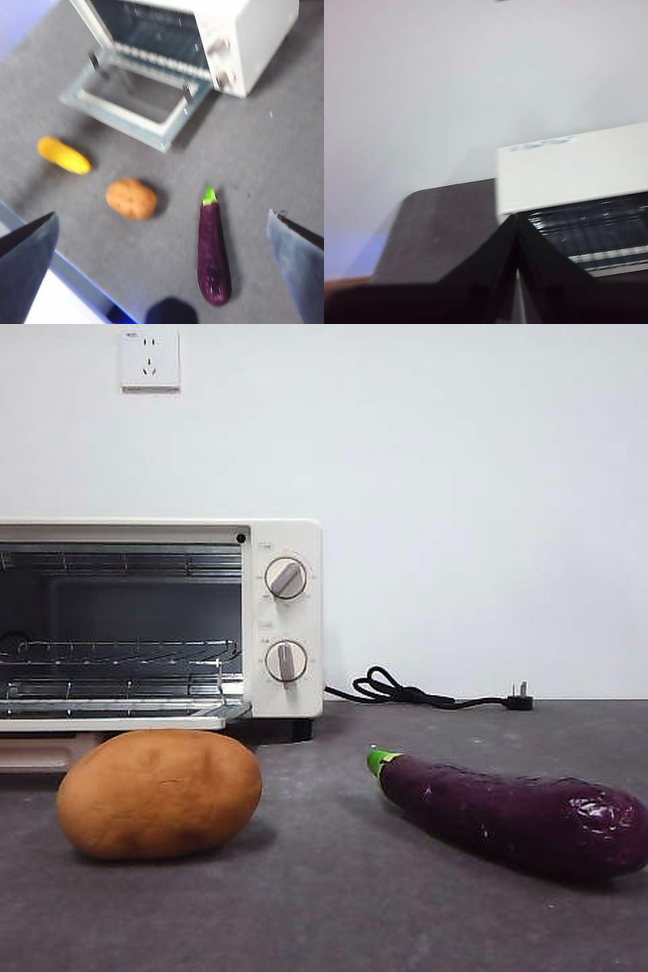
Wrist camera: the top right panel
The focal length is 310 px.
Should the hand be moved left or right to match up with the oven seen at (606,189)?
Right.
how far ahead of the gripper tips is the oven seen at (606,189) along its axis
34.2cm.
